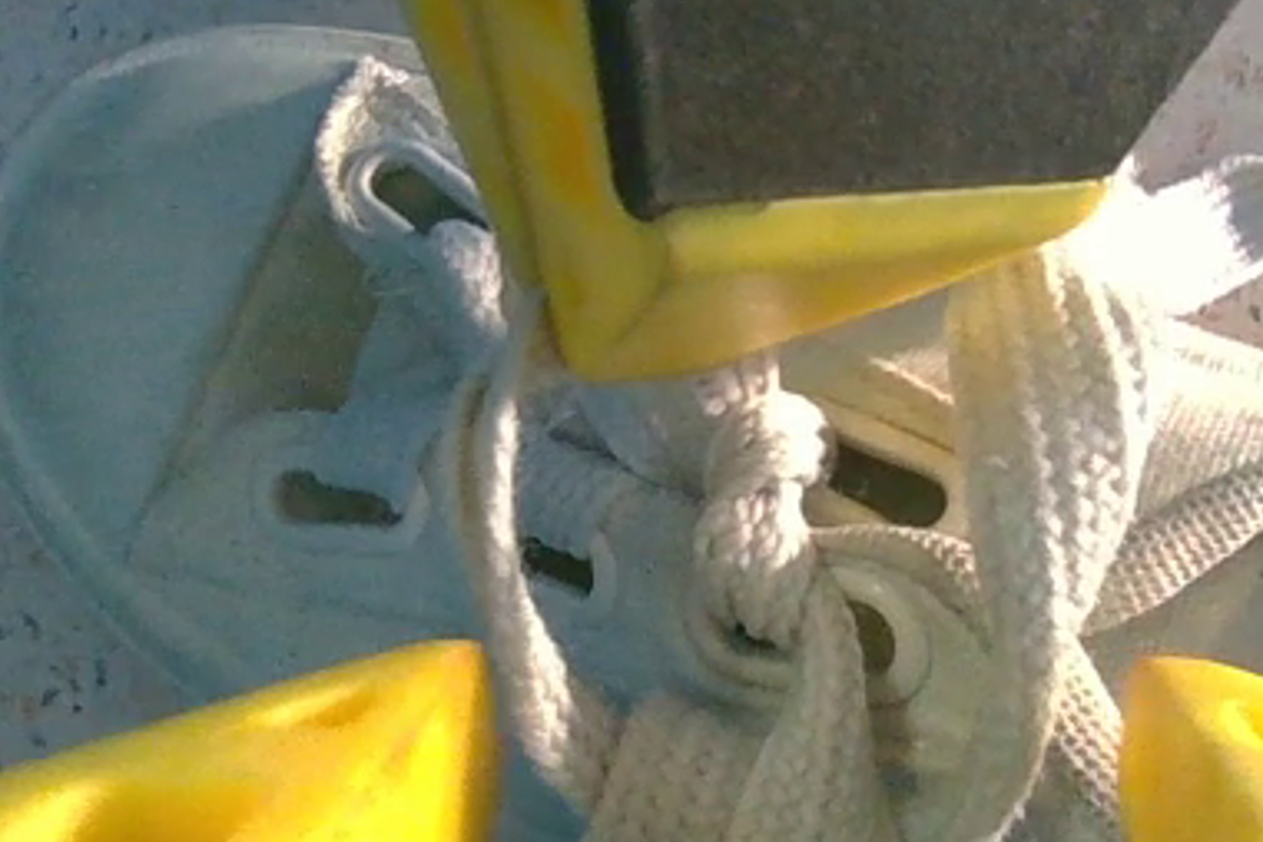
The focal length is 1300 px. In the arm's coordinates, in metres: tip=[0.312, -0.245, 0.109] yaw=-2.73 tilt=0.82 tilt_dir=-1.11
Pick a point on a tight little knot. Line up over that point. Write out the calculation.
Tight little knot: at (760, 472)
Spot straight below the gripper: (812, 727)
Gap right in the picture ≈ -0.005 m
Gap up in the picture ≈ 0.021 m
Picture right, in the arm's axes = (cos(yaw), sin(yaw)) = (cos(-2.73), sin(-2.73)) = (-0.916, -0.400)
Picture up, in the arm's axes = (-sin(yaw), cos(yaw)) = (0.400, -0.916)
Move = gap right · picture right + gap up · picture up = -0.005 · (-0.916, -0.400) + 0.021 · (0.400, -0.916) = (0.013, -0.017) m
Goal = tip + move = (0.312, -0.245) + (0.013, -0.017) = (0.325, -0.262) m
Distance to move = √(0.013² + (-0.017)²) = 0.021 m
Lined up to begin with (within 0.02 m)? 0.021 ≥ 0.02, so no
